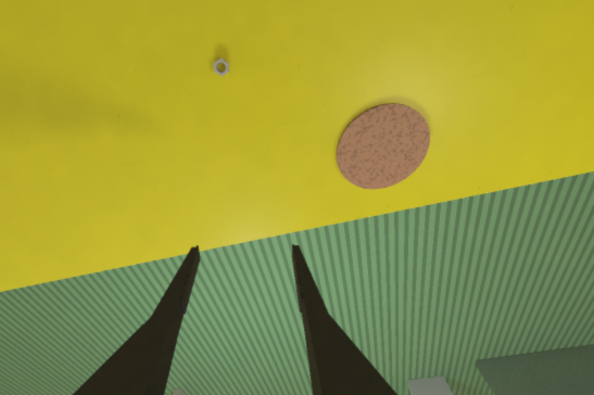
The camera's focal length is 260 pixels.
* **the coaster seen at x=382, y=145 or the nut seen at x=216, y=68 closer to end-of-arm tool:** The nut.
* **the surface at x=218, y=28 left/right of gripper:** Left.
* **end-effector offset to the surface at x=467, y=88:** Right by 21 centimeters; up by 7 centimeters; forward by 15 centimeters.
